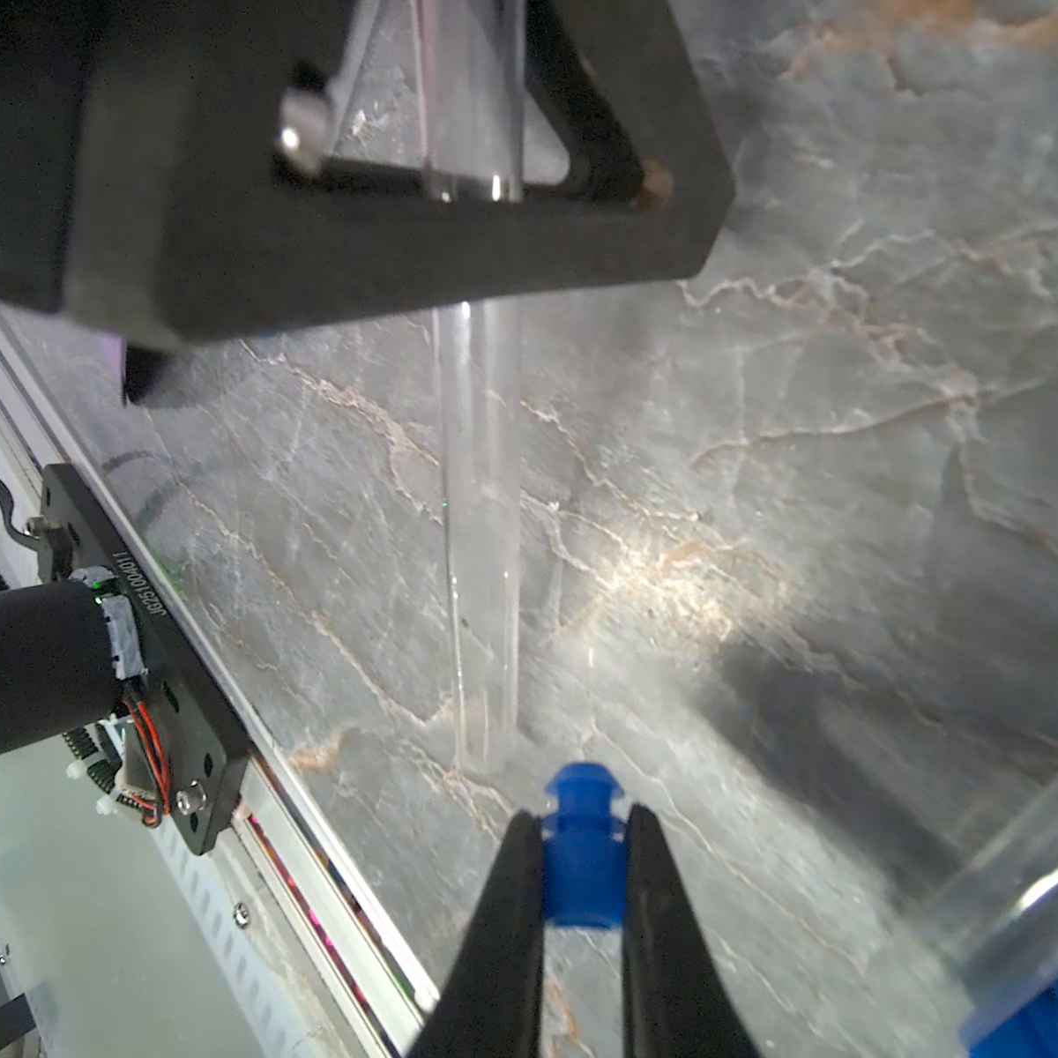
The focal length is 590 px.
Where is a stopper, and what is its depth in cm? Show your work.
Pixel: (584, 879)
Opposite edges: (544, 847), (625, 846)
Size in pixels = √((625 − 544)² + (847 − 846)²) = 81 px
Real size ≈ 1.1 cm
Distance from the camera = focal length × real size / size in pixels = 590 × 1.1 / 81 = 8.0 cm
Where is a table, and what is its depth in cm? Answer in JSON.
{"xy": [915, 368], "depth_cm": 9.4}
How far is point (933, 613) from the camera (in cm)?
9.6
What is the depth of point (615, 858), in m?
0.084
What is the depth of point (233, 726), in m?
0.240
